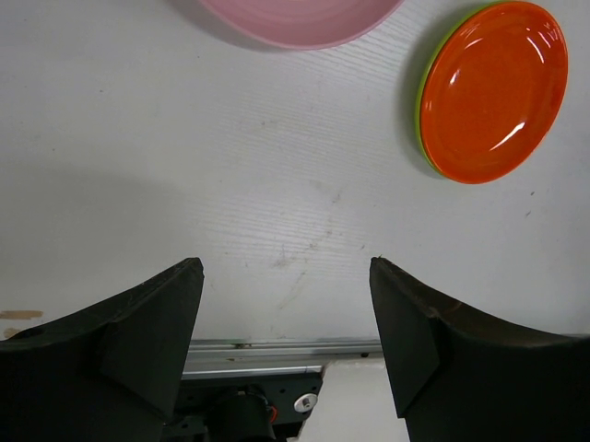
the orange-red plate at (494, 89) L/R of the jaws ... Right.
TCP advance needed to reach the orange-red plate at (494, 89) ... 22 centimeters.
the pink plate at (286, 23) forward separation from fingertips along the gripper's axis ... 18 centimeters.
